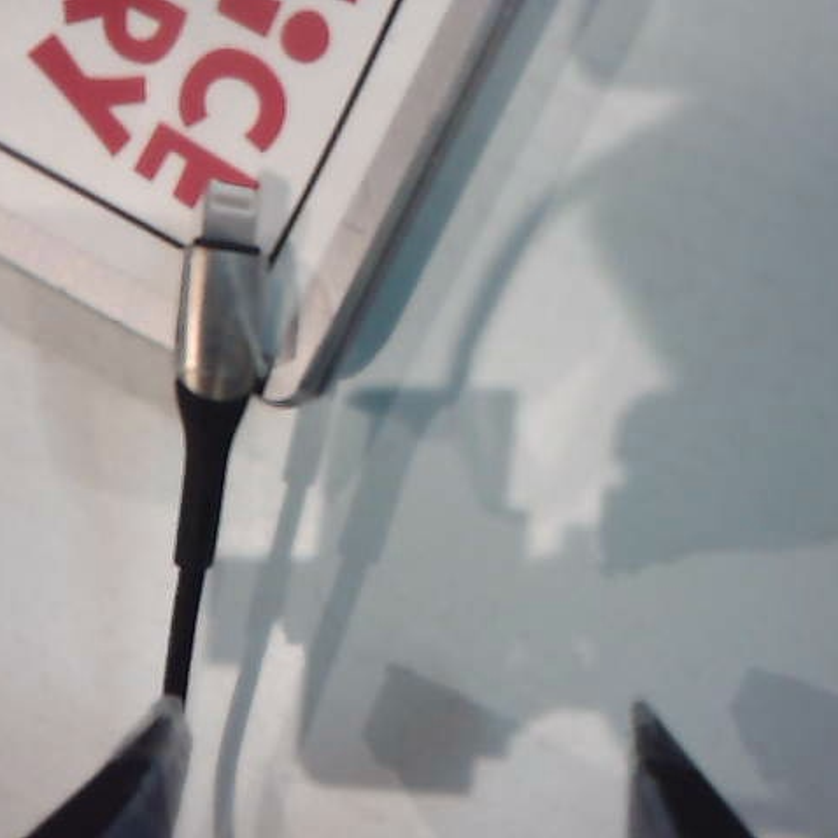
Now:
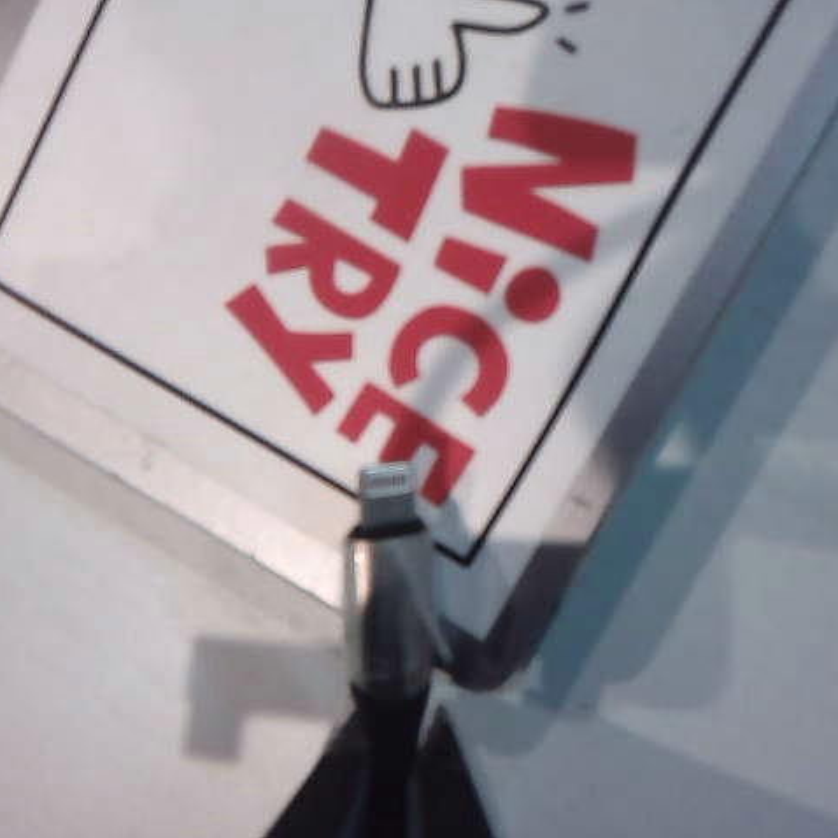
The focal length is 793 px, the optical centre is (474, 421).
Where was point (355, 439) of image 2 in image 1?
[151, 177]
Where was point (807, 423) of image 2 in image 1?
[576, 181]
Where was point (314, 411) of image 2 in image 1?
[113, 153]
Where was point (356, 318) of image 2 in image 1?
[148, 62]
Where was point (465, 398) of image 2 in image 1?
[248, 135]
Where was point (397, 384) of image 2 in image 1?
[187, 124]
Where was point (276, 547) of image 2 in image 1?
[83, 281]
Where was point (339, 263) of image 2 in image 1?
[130, 11]
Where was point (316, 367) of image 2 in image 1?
[113, 111]
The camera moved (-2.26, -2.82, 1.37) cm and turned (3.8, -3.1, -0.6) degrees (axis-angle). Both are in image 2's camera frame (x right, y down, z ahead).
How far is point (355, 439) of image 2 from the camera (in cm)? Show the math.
In image 1: (151, 177)
Lens distortion: small
Without the rotation = (151, 177) rotated by (-3.8, 3.1, 0.6) degrees = (207, 235)
Disparity in y = 235 - 439 = -204 px
Pixels from centre = 235 - 421 = -186 px
Depth = (focal length * move down - pixels from centre * move ahead) / disparity = (793 * (-2.82) - (-186) * 1.37) / (-204) = (-2236.26 - (-254.82)) / (-204) = -1981.44 / (-204) = 9.7 cm
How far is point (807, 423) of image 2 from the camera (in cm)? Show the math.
In image 1: (576, 181)
Lens distortion: small
Without the rotation = (576, 181) rotated by (-3.8, 3.1, 0.6) degrees = (620, 237)
Disparity in x = 620 - 807 = -187 px
Pixels from centre = 620 - 474 = 146 px
Depth = (focal length * move right - pixels from centre * move ahead) / disparity = (793 * (-2.26) - 146 * 1.37) / (-187) = (-1792.18 - 200.02) / (-187) = -1992.2 / (-187) = 10.7 cm
